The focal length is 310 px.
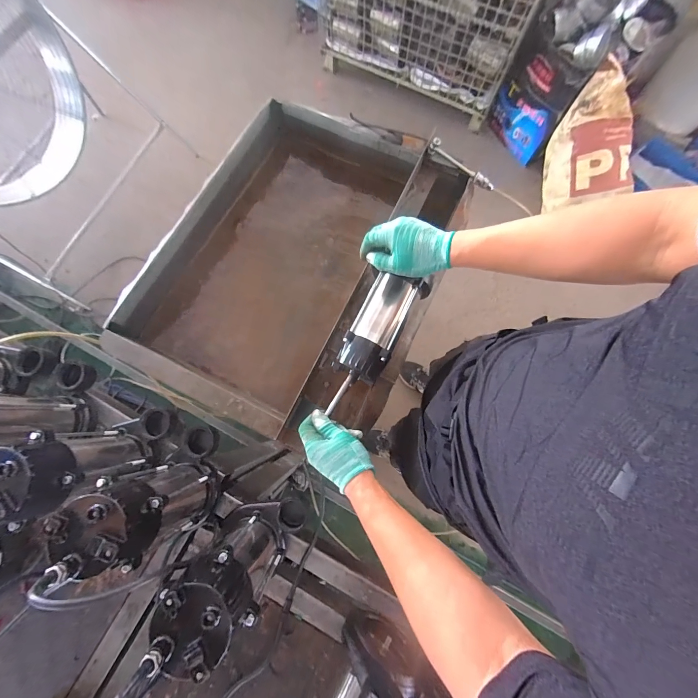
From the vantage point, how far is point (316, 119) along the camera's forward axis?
2.500 ft

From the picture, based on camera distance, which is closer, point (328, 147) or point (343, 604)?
point (343, 604)

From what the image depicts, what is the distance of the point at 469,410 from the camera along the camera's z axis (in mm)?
382

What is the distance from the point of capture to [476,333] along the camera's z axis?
4.555 feet

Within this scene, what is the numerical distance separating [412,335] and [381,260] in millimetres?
210

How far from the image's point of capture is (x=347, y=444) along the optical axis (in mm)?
451

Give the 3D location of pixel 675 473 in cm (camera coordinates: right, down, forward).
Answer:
(16.9, 6.4, 15.8)

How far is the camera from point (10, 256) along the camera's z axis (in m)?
1.299

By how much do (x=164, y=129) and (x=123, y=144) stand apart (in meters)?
0.423

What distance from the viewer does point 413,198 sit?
2.288ft

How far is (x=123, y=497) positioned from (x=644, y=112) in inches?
91.69

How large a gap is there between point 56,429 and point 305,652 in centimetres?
55.3

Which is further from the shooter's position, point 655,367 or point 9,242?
point 9,242

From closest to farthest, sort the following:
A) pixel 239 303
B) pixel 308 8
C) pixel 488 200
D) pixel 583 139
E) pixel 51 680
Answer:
pixel 51 680 < pixel 488 200 < pixel 239 303 < pixel 583 139 < pixel 308 8

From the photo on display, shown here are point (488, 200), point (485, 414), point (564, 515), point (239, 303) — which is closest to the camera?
point (564, 515)

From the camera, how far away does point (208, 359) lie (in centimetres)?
74.8

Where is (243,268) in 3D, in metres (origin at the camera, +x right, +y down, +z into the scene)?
(-0.276, -0.209, 0.796)

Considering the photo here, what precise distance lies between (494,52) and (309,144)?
1.065 meters

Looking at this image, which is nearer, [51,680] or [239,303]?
[51,680]

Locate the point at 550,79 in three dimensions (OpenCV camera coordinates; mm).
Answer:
(817, -1093, 1236)

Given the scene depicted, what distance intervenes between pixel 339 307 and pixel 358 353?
13.22 inches

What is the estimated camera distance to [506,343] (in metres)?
0.410

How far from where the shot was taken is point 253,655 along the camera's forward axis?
492mm
